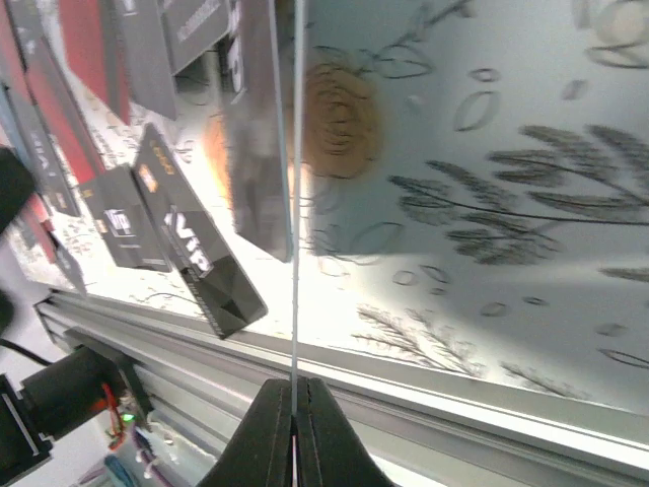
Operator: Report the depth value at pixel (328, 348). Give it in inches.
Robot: I'd estimate 5.5 inches.
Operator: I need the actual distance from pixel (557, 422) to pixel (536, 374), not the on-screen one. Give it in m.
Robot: Estimated: 0.011 metres.
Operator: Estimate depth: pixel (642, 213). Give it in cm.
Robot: About 6.9 centimetres.
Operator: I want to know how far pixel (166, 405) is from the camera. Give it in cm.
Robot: Maybe 30.8 centimetres.
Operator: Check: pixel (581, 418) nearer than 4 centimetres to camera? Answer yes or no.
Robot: no
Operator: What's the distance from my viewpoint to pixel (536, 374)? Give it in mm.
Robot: Roughly 93 millimetres from the viewpoint.
